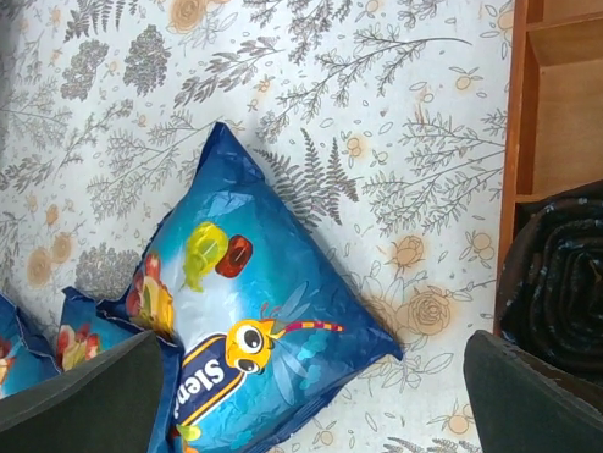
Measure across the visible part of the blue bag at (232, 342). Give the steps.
Actual size: about 16.5 cm
Opposite edges: (154, 237), (296, 428)
Apparent size = sqrt((296 - 154)^2 + (428 - 237)^2) = 238 px
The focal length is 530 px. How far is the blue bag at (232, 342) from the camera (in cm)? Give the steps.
Depth = focal length * actual size / apparent size = 530 * 16.5 / 238 = 36.7 cm
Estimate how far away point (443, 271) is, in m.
0.315
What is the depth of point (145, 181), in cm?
45.4
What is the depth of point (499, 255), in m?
0.252
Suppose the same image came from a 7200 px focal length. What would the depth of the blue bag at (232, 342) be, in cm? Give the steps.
Depth = focal length * actual size / apparent size = 7200 * 16.5 / 238 = 499.2 cm
